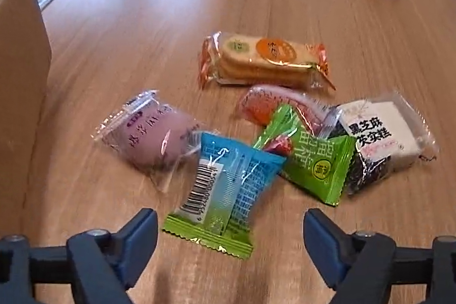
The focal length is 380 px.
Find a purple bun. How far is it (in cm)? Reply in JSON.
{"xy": [153, 137], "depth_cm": 21.1}
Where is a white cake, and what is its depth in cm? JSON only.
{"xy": [380, 137], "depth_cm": 23.8}
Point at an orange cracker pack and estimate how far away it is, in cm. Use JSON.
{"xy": [266, 59], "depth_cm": 27.6}
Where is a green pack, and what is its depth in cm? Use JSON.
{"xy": [317, 163], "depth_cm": 22.0}
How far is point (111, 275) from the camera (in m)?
0.078
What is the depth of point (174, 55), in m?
0.305
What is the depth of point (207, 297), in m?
0.176
